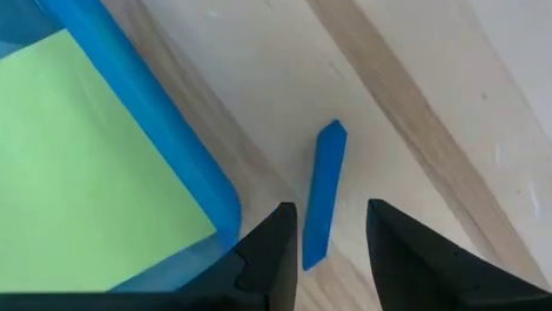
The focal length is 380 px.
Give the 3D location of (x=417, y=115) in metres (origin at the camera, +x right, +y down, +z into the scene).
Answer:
(0.050, -0.014, 0.130)

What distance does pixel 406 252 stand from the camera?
7.5 centimetres

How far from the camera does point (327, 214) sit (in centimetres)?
13.8

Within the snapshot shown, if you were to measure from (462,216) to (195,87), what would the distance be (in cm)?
10.8

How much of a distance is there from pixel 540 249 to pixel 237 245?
128 millimetres

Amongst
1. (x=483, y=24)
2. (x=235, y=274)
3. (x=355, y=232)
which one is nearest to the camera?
(x=235, y=274)

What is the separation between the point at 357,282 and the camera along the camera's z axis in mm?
148

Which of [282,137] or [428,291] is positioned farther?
[282,137]

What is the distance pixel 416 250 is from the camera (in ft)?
0.238

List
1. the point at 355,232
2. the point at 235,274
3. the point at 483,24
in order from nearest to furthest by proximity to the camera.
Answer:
the point at 235,274 → the point at 483,24 → the point at 355,232

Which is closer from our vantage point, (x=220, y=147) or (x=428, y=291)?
(x=428, y=291)

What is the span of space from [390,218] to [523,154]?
0.247ft

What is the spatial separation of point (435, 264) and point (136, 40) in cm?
11.3

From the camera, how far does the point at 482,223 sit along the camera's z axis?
0.139m

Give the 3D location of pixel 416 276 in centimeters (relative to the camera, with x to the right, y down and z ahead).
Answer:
(2.7, 2.3, 7.1)

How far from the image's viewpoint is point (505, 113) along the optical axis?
128 mm

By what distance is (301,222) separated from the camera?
14.1 centimetres

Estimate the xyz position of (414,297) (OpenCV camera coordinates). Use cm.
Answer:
(2.7, 2.8, 7.3)

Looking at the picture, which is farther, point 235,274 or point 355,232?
point 355,232

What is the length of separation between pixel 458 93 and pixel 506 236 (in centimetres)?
5.9

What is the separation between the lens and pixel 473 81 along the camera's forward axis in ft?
0.413

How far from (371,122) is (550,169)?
0.223ft

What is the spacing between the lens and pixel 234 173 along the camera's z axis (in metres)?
0.139
